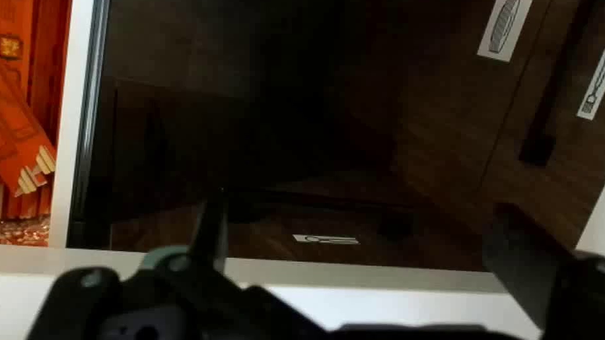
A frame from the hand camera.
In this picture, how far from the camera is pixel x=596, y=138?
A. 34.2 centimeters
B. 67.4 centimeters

B. 67.4 centimeters

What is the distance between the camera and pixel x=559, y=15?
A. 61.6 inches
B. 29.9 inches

B. 29.9 inches

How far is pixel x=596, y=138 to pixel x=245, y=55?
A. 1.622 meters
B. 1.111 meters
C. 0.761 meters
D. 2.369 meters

C. 0.761 meters

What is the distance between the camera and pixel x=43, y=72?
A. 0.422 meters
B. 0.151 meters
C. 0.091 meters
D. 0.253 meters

A. 0.422 meters

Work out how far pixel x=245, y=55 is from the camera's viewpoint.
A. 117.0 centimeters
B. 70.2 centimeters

A. 117.0 centimeters

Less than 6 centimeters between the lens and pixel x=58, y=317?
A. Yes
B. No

B. No

